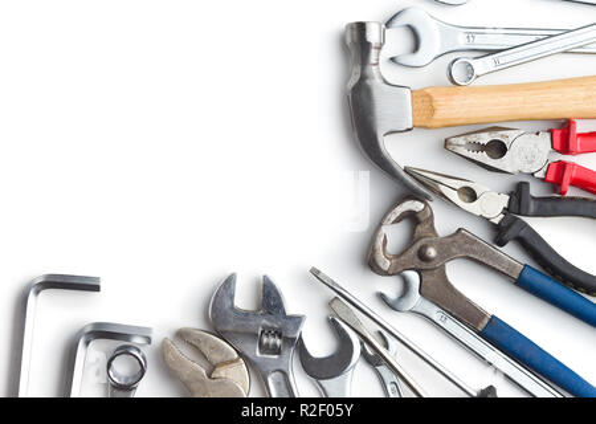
What's the z-distance of the adjustable wrench jaw @ <260, 333> from the camera?
(A) 85.8 cm
(B) 45.0 cm
(A)
What's the z-distance of the metal tool head @ <376, 101> from the camera?
(A) 85.9 cm
(B) 9.1 cm
(C) 19.2 cm
(D) 40.6 cm
(A)
What's the z-distance of the open-end wrench @ <466, 337> from the camera?
(A) 88.2 cm
(B) 54.9 cm
(A)
What's the z-distance of the hex key @ <31, 314> from the camera?
(A) 83.8 cm
(B) 41.0 cm
(C) 20.1 cm
(A)
